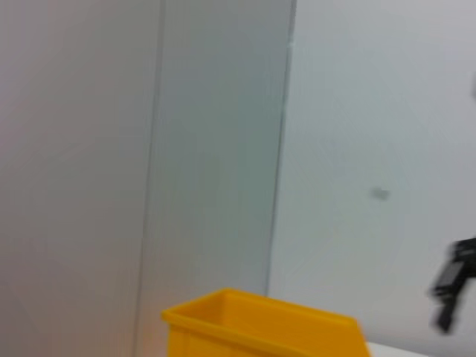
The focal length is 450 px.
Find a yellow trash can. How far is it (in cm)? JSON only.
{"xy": [260, 323], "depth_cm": 58.4}
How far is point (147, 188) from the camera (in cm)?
54.2
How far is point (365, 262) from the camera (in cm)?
83.4
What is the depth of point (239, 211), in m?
0.765
